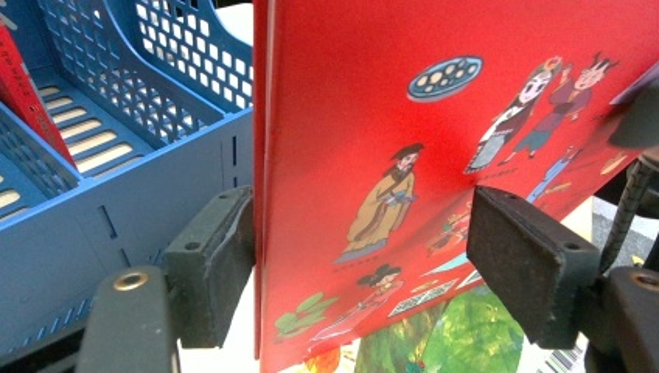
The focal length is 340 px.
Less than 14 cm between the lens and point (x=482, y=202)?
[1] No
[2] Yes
2
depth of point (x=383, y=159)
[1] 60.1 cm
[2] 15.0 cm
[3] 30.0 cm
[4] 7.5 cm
4
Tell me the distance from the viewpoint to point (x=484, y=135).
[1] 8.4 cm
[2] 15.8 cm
1
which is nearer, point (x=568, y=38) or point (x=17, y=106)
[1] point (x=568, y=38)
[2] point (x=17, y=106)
1
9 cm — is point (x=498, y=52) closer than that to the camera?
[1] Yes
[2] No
1
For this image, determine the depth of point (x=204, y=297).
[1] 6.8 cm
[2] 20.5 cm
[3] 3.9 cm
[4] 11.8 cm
1
